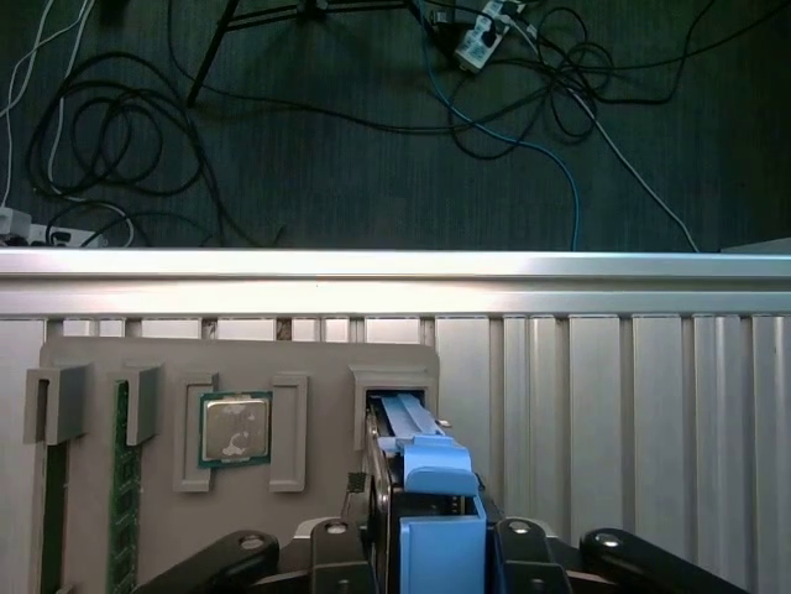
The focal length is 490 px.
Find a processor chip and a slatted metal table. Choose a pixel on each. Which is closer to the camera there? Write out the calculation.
Processor chip: pixel (236, 428), depth ≈ 24.9 cm
Slatted metal table: pixel (593, 410), depth ≈ 28.7 cm
Comparison: 24.9 < 28.7
Answer: processor chip
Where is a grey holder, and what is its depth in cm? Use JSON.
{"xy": [324, 373], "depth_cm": 26.2}
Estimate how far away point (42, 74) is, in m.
1.073
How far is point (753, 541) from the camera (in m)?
0.295
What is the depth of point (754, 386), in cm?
29.9
